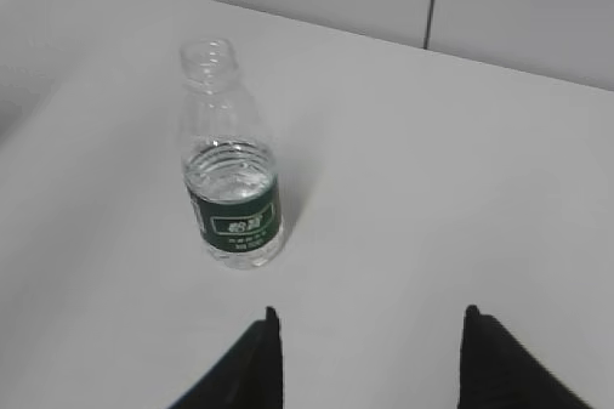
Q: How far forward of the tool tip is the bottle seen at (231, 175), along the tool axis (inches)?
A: 10.1
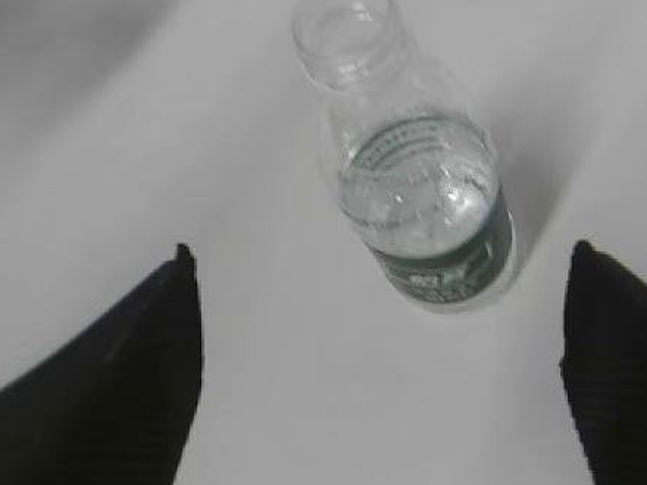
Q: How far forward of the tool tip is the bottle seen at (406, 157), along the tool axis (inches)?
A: 4.8
